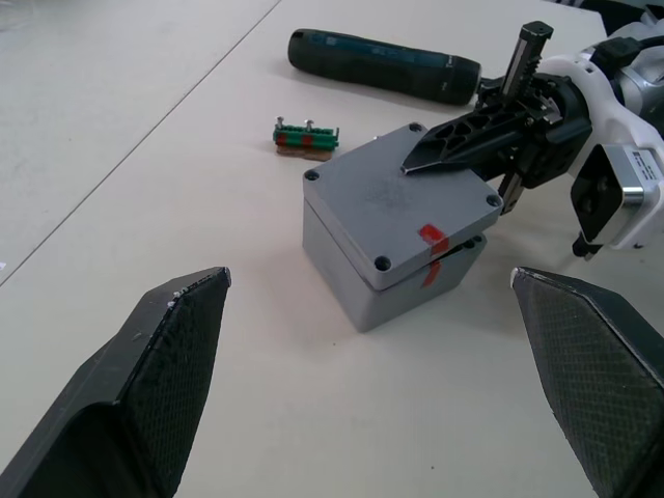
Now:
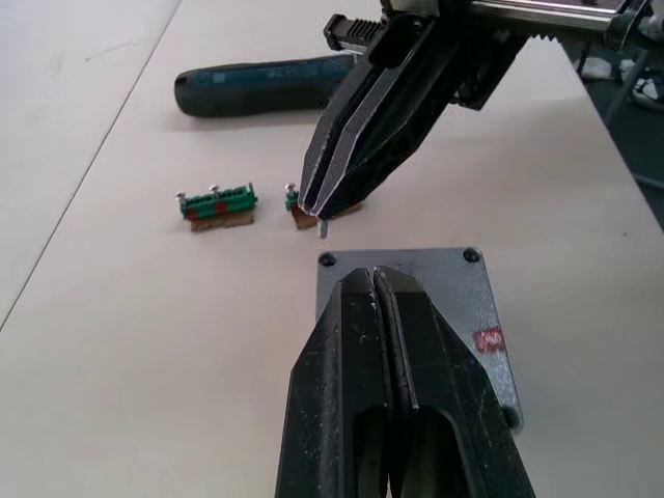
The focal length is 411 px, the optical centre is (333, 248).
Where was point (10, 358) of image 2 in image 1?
[110, 201]
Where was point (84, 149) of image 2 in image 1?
[199, 66]
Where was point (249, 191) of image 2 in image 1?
[334, 135]
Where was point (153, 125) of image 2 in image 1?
[260, 64]
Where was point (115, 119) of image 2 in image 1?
[229, 51]
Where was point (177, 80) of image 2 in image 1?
[295, 33]
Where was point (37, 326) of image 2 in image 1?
[136, 185]
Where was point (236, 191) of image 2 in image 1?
[324, 131]
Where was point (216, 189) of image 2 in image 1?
[310, 123]
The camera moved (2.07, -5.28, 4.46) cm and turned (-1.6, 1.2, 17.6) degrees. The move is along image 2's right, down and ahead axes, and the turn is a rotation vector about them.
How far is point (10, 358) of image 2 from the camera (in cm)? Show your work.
Same point in image 1: (110, 201)
Lens distortion: small
Without the rotation = (110, 201) rotated by (1.6, -1.2, -17.6) degrees = (93, 261)
Parallax in y = 261 − 358 = -97 px
Pixels from centre = 261 − 248 = 13 px
Depth = (focal length × move down − pixels from centre × move ahead) / parallax = (411 × (-5.28) − 13 × 4.46) / (-97) = (-2170.08 − 57.98) / (-97) = -2228.06 / (-97) = 23.0 cm
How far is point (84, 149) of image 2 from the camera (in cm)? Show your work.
Same point in image 1: (199, 66)
Lens distortion: small
Without the rotation = (199, 66) rotated by (1.6, -1.2, -17.6) degrees = (136, 102)
Parallax in x = 136 − 84 = 52 px
Pixels from centre = 136 − 333 = -197 px
Depth = (focal length × move right − pixels from centre × move ahead) / parallax = (411 × 2.07 − (-197) × 4.46) / 52 = (850.77 − (-878.62)) / 52 = 1729.39 / 52 = 33.3 cm
